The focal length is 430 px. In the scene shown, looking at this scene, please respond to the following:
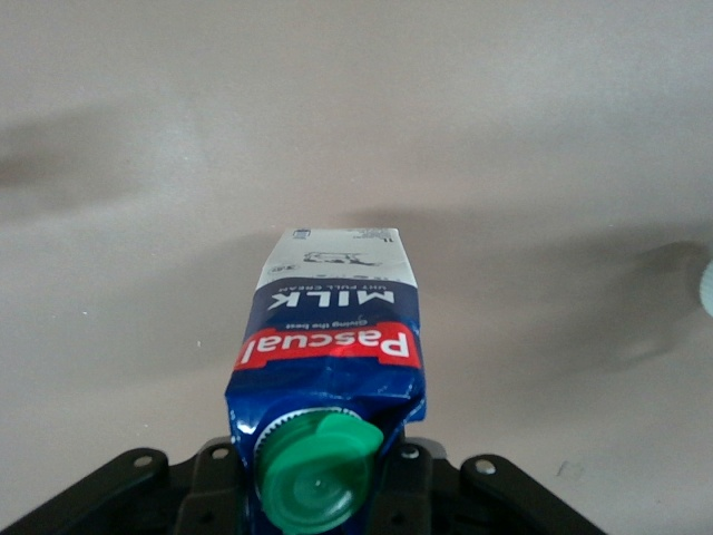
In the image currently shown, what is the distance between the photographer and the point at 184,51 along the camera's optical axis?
0.34 metres

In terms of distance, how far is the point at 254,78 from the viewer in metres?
0.35

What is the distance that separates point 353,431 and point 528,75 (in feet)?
1.12

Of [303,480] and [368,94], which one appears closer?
[303,480]

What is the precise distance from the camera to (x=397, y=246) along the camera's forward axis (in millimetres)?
209

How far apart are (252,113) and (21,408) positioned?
0.37 meters

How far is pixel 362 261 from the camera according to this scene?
18.8 cm

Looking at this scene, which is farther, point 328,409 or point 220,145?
point 220,145

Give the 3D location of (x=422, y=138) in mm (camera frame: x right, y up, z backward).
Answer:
(52, 112, -360)

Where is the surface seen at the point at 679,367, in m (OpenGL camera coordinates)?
(0.315, -0.094, -0.422)

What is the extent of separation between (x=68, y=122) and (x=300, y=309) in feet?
1.09

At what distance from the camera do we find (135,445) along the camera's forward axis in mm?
439

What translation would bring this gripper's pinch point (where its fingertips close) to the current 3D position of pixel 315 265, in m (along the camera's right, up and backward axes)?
(-0.008, 0.065, -0.016)

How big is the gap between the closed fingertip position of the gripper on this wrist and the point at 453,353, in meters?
0.27

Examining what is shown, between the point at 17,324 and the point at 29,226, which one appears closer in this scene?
the point at 29,226

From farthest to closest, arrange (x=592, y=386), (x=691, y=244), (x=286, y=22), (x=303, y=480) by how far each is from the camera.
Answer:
(x=592, y=386) → (x=691, y=244) → (x=286, y=22) → (x=303, y=480)

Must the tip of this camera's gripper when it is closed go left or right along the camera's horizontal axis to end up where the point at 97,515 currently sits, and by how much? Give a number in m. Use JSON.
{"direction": "left", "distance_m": 0.045}

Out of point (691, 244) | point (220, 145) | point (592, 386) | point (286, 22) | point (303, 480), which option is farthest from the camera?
point (592, 386)

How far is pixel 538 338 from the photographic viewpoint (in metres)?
0.41

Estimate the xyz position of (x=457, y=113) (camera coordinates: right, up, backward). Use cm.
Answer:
(8.0, 13.1, -35.5)

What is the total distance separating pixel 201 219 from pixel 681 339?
0.46 metres

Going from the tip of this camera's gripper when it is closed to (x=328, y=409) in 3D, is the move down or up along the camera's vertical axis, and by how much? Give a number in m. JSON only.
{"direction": "up", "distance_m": 0.027}

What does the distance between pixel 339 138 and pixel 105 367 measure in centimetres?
31.1

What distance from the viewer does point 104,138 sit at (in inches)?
14.05

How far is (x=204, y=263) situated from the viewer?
1.273 feet

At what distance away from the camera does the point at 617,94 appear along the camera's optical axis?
1.154 feet

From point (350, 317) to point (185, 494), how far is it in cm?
6.7
